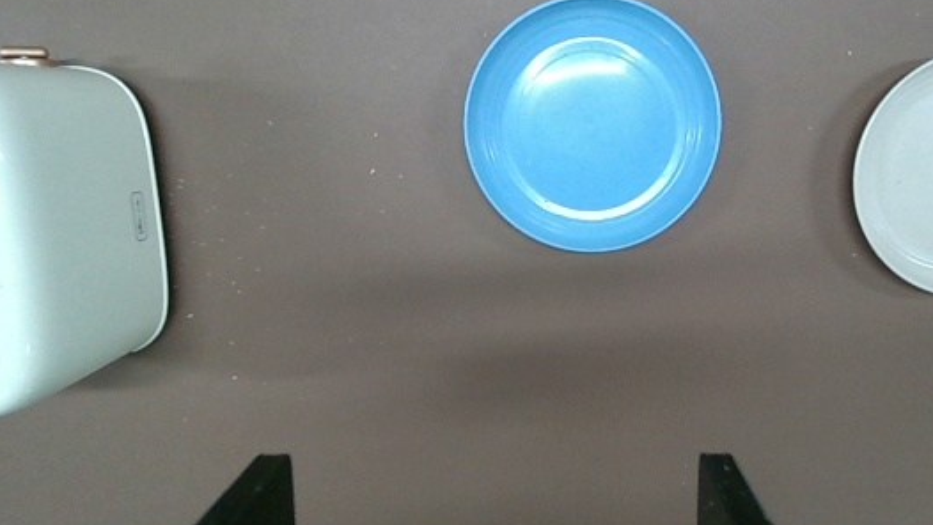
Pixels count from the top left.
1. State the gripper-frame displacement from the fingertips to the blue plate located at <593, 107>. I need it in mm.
Right: 51 mm, up: 108 mm, forward: 391 mm.
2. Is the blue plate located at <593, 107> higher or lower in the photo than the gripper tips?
Higher.
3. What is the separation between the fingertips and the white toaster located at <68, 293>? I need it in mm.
Approximately 403 mm.
